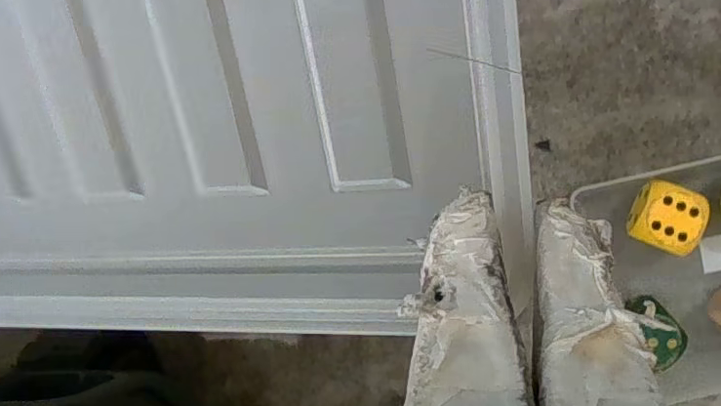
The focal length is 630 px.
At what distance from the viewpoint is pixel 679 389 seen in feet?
1.491

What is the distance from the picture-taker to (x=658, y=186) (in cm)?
47.4

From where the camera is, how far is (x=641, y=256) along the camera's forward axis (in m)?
0.522

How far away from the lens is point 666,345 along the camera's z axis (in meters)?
0.470

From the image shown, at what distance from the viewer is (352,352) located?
583 millimetres

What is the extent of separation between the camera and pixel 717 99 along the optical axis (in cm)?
51.0

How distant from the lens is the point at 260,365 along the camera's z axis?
0.599 meters

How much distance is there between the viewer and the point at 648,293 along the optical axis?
1.709 feet

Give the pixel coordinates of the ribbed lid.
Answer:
(154, 96)
